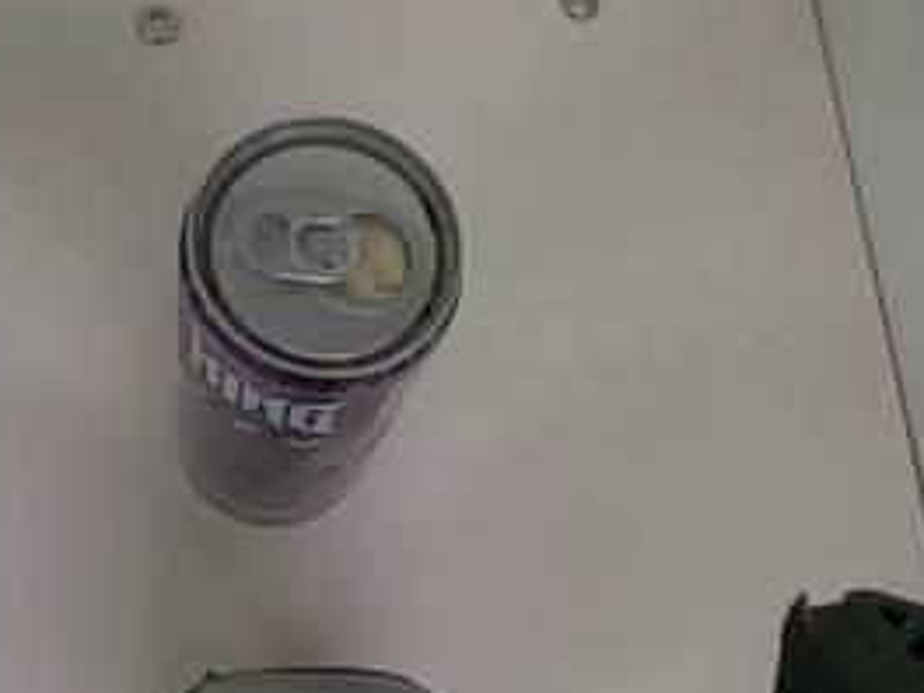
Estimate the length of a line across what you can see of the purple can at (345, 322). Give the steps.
Real size ≈ 5.3 cm
Edges: (183, 322), (449, 322)
Size in pixels = 449 − 183 = 266 px
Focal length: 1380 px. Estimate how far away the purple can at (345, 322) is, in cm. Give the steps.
Depth = focal length × real size ÷ size in pixels = 1380 × 5.3 ÷ 266 = 27.5 cm
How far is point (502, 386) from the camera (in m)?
0.43
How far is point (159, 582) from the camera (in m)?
0.40
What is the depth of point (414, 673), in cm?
41.2
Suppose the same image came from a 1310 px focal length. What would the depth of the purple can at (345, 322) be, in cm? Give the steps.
Depth = focal length × real size ÷ size in pixels = 1310 × 5.3 ÷ 266 = 26.1 cm
